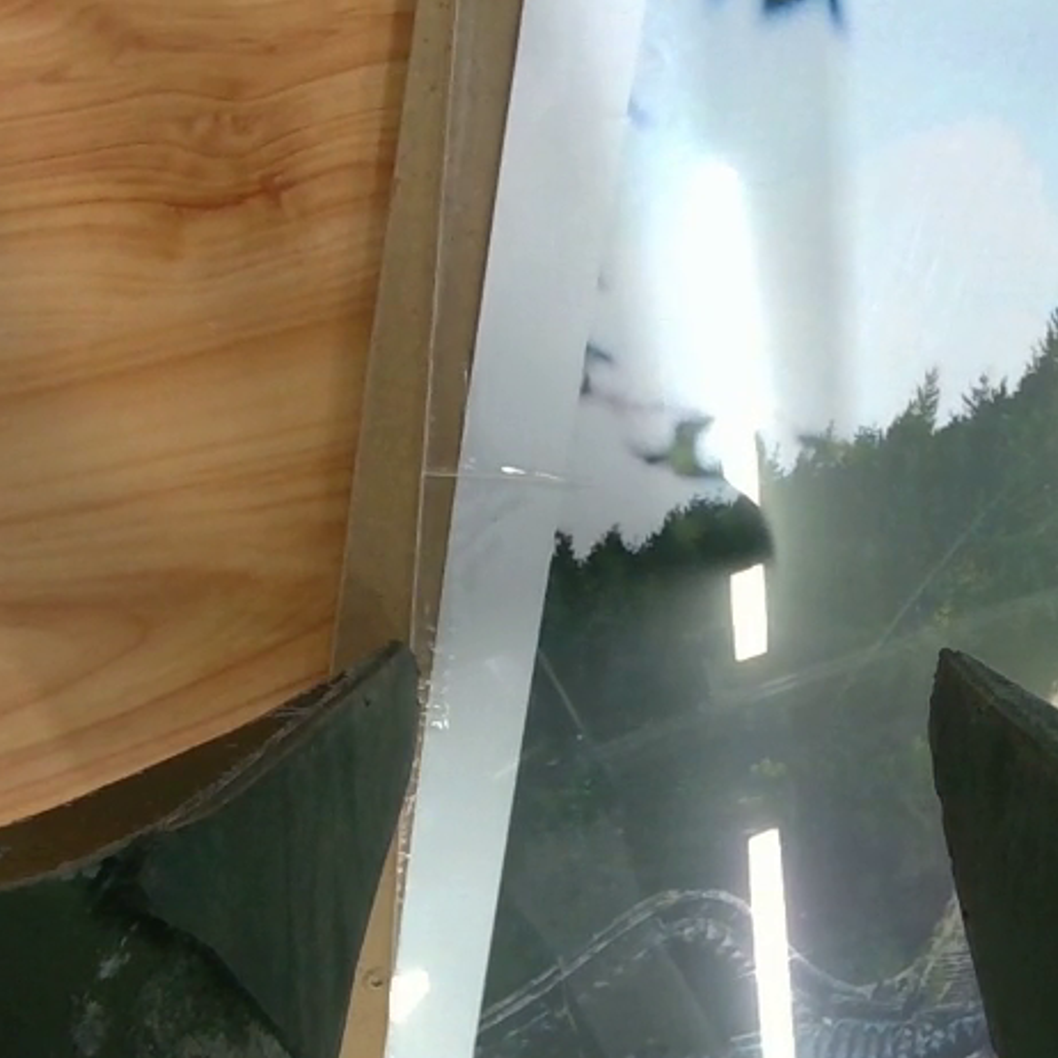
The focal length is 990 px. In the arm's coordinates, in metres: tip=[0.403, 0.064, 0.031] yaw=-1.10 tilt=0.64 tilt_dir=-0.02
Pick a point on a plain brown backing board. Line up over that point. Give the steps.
Plain brown backing board: pixel (454, 90)
Spot straight below the gripper: (630, 620)
Offset right in the image ≈ -0.026 m
Offset up in the image ≈ 0.079 m
Image right, in the arm's axes = (cos(yaw), sin(yaw)) = (cos(-1.10), sin(-1.10)) = (0.454, -0.891)
Image up, in the arm's axes = (-sin(yaw), cos(yaw)) = (0.891, 0.454)
Move = offset right * image right + offset up * image up = -0.026 * (0.454, -0.891) + 0.079 * (0.891, 0.454) = (0.059, 0.059) m
Target = tip + move = (0.403, 0.064) + (0.059, 0.059) = (0.462, 0.123) m
Length of the move = sqrt(0.059^2 + 0.059^2) = 0.083 m
Lined up before the move (within 0.02 m)? 0.083 >= 0.02, so no
